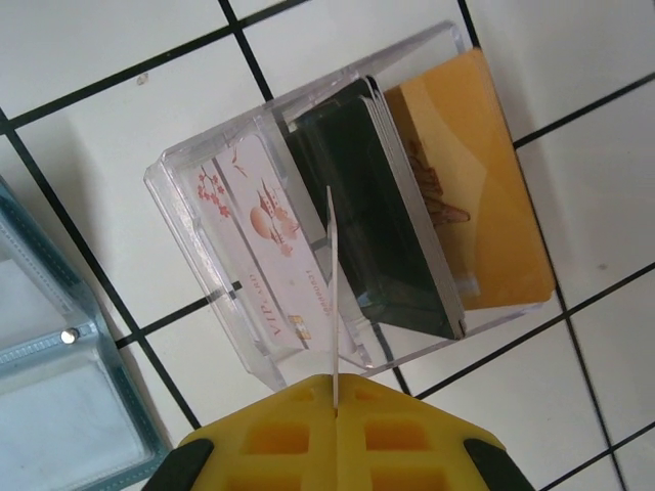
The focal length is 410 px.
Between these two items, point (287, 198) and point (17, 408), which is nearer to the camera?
point (287, 198)

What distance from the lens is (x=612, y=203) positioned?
0.711ft

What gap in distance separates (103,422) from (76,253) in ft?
0.244

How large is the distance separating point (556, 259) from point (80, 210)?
0.765 ft

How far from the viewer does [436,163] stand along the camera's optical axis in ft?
0.448

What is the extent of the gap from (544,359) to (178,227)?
8.13 inches

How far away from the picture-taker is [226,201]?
0.511 ft

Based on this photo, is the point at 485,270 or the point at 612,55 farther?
the point at 612,55

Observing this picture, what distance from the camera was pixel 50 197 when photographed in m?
0.166

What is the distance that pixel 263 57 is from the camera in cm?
17.2

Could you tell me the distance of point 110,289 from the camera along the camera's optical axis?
0.579 ft

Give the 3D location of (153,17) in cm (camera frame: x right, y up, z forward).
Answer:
(-7.0, 9.4, 16.2)

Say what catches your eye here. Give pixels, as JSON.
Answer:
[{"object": "credit cards", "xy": [333, 297]}, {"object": "clear stand", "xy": [338, 205]}]

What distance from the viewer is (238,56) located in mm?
170

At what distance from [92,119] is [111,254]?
0.056 meters

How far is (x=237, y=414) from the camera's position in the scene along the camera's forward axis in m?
0.073

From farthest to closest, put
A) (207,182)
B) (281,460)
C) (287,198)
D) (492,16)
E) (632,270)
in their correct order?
1. (632,270)
2. (492,16)
3. (207,182)
4. (287,198)
5. (281,460)

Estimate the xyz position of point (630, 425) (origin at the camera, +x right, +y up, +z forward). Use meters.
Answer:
(0.187, -0.108, 0.246)
